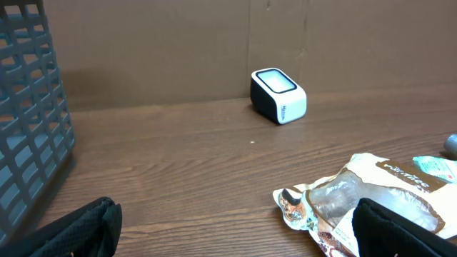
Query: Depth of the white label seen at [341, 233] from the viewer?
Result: 242 mm.
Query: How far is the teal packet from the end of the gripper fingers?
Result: 380 mm.
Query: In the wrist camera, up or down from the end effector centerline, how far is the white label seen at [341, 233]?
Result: 132 mm down.
